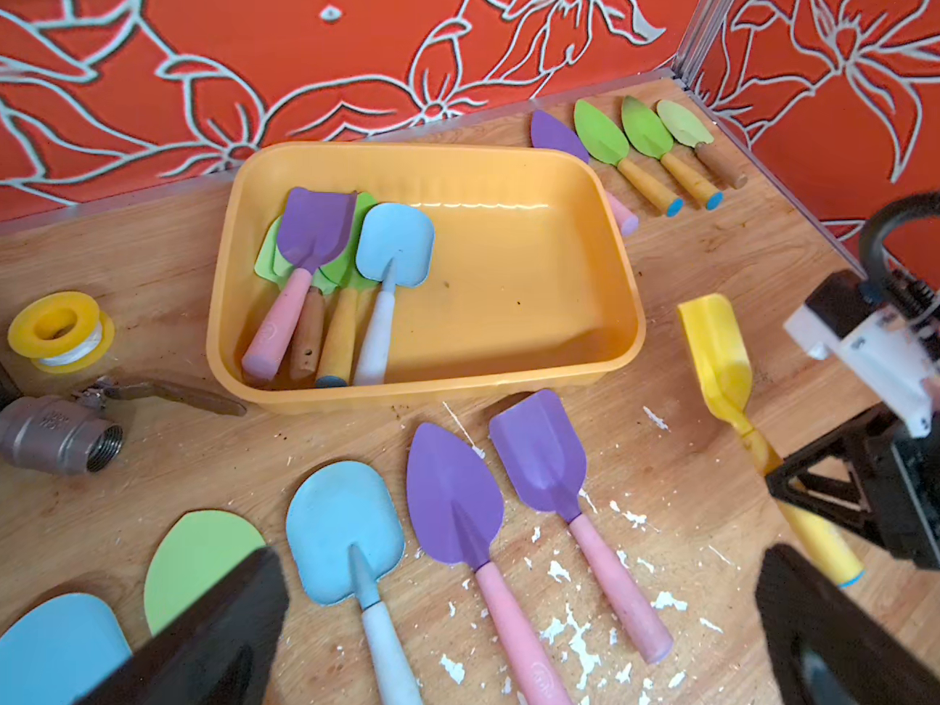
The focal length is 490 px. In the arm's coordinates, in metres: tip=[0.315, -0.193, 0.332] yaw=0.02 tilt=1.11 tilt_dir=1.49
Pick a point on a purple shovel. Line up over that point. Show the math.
Purple shovel: pixel (316, 231)
Going straight down, the gripper lands at: (435, 645)
Offset right in the image ~ -0.144 m
Offset up in the image ~ 0.308 m
Image right, in the arm's axes = (cos(yaw), sin(yaw)) = (cos(0.02), sin(0.02)) = (1.000, 0.020)
Image up, in the arm's axes = (-sin(yaw), cos(yaw)) = (-0.020, 1.000)
Move = offset right * image right + offset up * image up = -0.144 * (1.000, 0.020) + 0.308 * (-0.020, 1.000) = (-0.150, 0.305) m
Goal = tip + move = (0.315, -0.193) + (-0.150, 0.305) = (0.165, 0.112) m
Length of the move = sqrt((-0.150)**2 + 0.305**2) = 0.340 m
Already lined up (within 0.02 m)? 0.340 >= 0.02, so no
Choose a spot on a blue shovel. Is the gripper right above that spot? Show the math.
Blue shovel: pixel (393, 240)
Going straight down, the gripper lands at: (435, 645)
Offset right in the image ~ -0.073 m
Offset up in the image ~ 0.318 m
Image right, in the arm's axes = (cos(yaw), sin(yaw)) = (cos(0.02), sin(0.02)) = (1.000, 0.020)
Image up, in the arm's axes = (-sin(yaw), cos(yaw)) = (-0.020, 1.000)
Move = offset right * image right + offset up * image up = -0.073 * (1.000, 0.020) + 0.318 * (-0.020, 1.000) = (-0.079, 0.317) m
Goal = tip + move = (0.315, -0.193) + (-0.079, 0.317) = (0.236, 0.124) m
Length of the move = sqrt((-0.079)**2 + 0.317**2) = 0.327 m
Lined up (within 0.02 m)? 0.327 >= 0.02, so no
